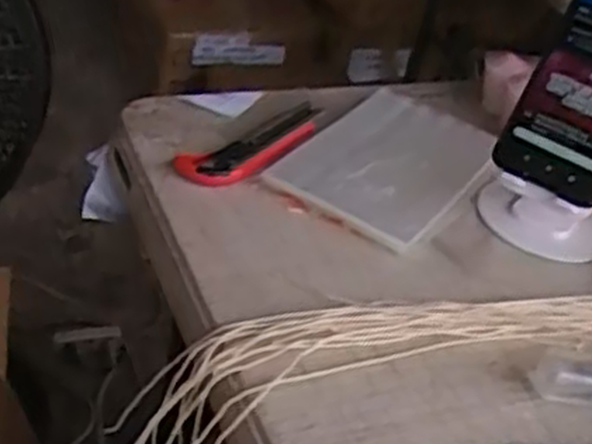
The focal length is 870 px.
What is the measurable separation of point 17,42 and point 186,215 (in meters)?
0.320

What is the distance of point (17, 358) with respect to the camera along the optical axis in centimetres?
141.8

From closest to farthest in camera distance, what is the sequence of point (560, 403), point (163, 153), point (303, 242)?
point (560, 403) → point (303, 242) → point (163, 153)

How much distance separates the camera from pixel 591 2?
0.561 m

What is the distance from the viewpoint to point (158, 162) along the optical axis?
625 mm

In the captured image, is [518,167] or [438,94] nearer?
[518,167]

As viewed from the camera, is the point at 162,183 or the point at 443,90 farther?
the point at 443,90

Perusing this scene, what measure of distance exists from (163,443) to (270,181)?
0.197m

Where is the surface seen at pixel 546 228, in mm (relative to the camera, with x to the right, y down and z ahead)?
(177, 5, 628)

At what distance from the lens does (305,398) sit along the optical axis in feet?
1.503

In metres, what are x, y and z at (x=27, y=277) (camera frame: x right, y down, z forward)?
(-0.487, 0.101, 1.567)

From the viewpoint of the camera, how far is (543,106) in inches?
22.62

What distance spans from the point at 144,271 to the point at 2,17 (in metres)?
0.875

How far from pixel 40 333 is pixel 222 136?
0.888 meters

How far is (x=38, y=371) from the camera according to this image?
1422 millimetres

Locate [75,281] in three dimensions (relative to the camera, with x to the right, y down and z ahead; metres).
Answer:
(-0.410, 0.111, 1.607)

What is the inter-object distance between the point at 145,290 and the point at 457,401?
1166mm

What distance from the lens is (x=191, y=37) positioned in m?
1.918

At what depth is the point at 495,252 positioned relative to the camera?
603 mm

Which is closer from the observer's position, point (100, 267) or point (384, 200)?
point (384, 200)

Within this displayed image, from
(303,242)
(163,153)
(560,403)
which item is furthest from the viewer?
(163,153)

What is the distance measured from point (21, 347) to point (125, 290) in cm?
23.7

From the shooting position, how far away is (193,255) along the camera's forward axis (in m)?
0.541
